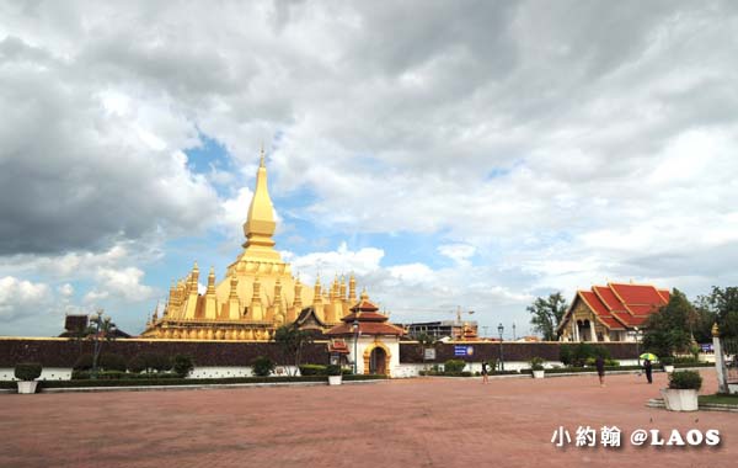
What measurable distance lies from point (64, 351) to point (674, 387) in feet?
95.0

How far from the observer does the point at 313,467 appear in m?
8.23

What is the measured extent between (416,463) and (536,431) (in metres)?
4.36

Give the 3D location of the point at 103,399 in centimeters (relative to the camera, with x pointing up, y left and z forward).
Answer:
(-620, 994, 2059)

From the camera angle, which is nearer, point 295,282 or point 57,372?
point 57,372

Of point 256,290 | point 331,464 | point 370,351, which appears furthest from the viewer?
point 256,290

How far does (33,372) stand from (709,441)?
25177mm

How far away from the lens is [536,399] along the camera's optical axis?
1931cm

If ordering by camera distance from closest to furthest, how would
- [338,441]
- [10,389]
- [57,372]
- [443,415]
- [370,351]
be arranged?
[338,441] < [443,415] < [10,389] < [57,372] < [370,351]

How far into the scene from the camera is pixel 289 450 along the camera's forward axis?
965cm

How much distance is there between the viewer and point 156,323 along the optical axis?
42125 millimetres

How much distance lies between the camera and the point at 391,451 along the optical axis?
9461mm

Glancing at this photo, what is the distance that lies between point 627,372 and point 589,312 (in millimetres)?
16516

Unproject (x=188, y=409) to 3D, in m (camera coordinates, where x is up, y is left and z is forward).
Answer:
(-5.31, 5.46, 16.62)

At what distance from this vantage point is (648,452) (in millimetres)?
9328

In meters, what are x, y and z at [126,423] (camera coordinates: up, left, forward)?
(-4.60, 5.92, 13.38)

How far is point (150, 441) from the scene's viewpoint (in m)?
10.6

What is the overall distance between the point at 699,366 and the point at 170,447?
46.7 m

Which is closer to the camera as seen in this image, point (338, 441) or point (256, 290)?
point (338, 441)

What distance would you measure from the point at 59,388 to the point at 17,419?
1188 centimetres

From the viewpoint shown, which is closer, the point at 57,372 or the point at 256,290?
the point at 57,372

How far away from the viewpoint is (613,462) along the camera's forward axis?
27.9ft

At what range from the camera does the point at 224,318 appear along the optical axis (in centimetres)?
4212
